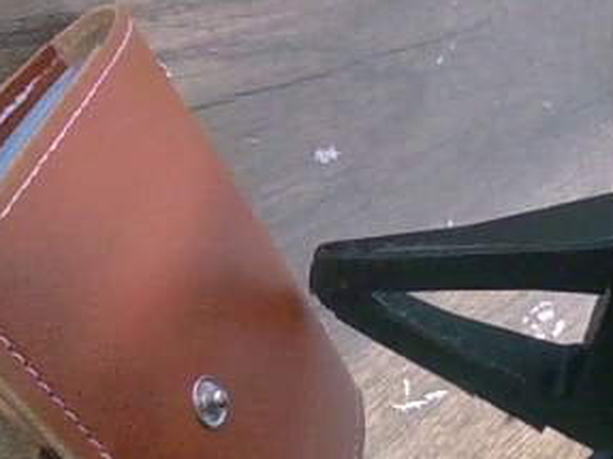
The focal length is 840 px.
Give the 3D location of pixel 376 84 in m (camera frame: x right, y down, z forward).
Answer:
(0.019, -0.040, 0.230)

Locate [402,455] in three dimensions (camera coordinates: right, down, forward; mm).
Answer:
(27, 65, 241)

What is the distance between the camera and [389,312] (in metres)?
0.181

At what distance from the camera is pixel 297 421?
0.162 meters

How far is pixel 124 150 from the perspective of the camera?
13.1 cm

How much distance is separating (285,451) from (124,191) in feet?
0.195

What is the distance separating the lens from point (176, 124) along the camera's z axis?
147 millimetres

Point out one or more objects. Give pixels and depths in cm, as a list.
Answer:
- card holder (120,285): 12.3 cm

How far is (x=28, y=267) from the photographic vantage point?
0.108 metres

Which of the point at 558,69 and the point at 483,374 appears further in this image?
the point at 558,69

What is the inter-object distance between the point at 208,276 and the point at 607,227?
0.074 meters

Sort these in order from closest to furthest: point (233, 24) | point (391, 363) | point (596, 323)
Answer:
point (596, 323), point (233, 24), point (391, 363)

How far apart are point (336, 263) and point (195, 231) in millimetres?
41

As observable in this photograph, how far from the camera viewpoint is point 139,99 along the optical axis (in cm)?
13.8

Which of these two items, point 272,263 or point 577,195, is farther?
point 577,195

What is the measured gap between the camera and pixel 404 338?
7.24 inches

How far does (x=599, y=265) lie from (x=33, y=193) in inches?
3.99

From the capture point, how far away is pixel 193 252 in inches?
5.61
